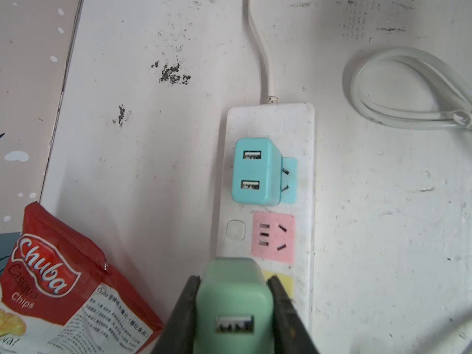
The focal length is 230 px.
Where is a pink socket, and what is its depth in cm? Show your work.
Position in the image: (273, 237)
Edge pixels: (252, 237), (294, 238)
Apparent size = sqrt((294 - 252)^2 + (238 - 237)^2) = 42 px
Real size: about 3.3 cm
Distance from the camera = focal length * real size / apparent size = 230 * 3.3 / 42 = 18.1 cm
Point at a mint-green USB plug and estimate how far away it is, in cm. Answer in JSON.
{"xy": [233, 309], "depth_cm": 7.2}
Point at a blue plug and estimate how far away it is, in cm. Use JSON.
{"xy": [256, 171], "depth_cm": 14.3}
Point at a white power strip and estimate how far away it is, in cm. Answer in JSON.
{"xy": [305, 169], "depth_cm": 17.7}
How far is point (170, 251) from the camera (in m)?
0.249
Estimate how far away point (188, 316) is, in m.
0.071
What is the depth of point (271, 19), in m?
0.240
